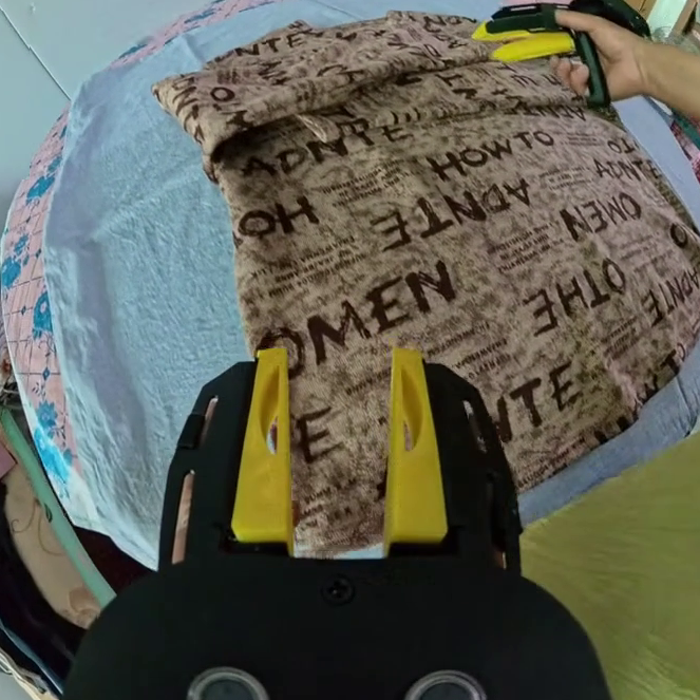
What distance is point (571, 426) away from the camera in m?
0.264

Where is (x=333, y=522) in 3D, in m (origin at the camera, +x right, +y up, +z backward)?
(-0.014, -0.152, -0.239)

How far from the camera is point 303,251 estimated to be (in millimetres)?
303

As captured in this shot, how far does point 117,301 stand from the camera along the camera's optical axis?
0.310 m

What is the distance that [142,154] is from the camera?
364 millimetres

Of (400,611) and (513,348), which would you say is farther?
(513,348)

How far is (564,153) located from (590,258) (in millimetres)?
197

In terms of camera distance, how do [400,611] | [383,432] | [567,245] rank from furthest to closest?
[567,245] → [383,432] → [400,611]

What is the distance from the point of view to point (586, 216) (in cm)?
31.4

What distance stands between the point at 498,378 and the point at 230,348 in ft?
0.898

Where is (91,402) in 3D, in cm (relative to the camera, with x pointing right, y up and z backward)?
(-30.3, -6.1, -26.6)

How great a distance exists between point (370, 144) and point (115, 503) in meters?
0.528

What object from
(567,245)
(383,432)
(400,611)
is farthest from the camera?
(567,245)

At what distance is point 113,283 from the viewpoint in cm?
31.5

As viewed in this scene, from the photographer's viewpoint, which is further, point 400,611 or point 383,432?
point 383,432

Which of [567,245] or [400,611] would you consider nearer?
[400,611]

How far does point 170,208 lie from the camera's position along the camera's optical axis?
33.5 cm

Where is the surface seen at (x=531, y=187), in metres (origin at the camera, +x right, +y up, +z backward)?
(0.244, 0.216, -0.324)

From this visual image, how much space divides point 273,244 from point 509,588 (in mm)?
318

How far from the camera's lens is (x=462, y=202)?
0.318 m

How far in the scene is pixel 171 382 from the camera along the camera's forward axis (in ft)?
0.951

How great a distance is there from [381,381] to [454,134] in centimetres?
35.6

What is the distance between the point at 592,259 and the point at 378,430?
34.5 centimetres
